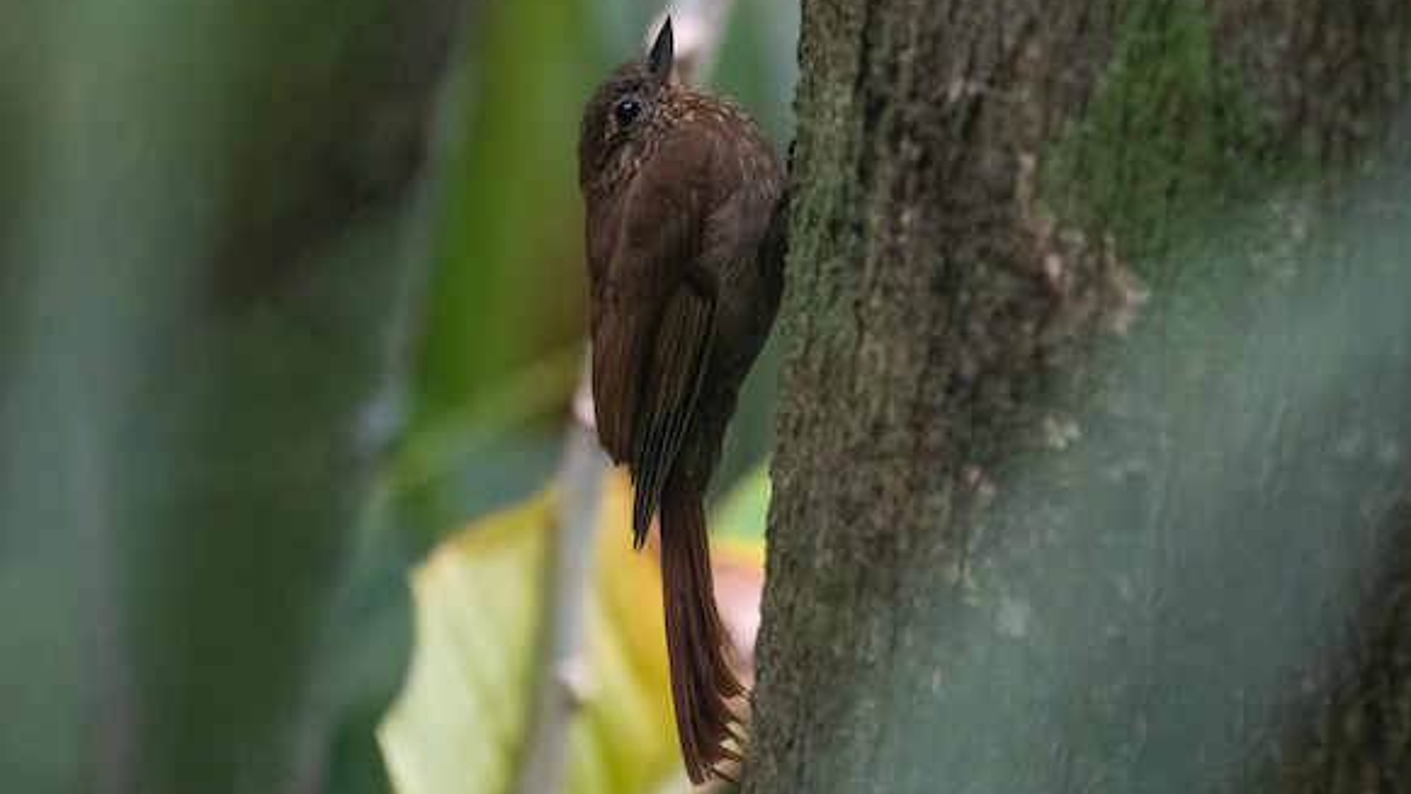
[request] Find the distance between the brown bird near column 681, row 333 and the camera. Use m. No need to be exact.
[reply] The distance from the camera to the brown bird near column 681, row 333 is 0.59 m.
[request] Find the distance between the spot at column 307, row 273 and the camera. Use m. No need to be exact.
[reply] The distance from the camera to the spot at column 307, row 273 is 0.53 m.
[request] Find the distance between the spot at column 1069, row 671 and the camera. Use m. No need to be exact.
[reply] The distance from the camera to the spot at column 1069, row 671 is 0.39 m.
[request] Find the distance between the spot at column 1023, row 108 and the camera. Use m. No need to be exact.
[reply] The distance from the camera to the spot at column 1023, row 108 is 0.39 m.
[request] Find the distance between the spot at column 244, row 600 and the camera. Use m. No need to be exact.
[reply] The distance from the camera to the spot at column 244, row 600 is 0.54 m.
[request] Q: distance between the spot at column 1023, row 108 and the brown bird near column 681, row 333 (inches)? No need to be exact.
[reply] Between the spot at column 1023, row 108 and the brown bird near column 681, row 333, the distance is 8 in.
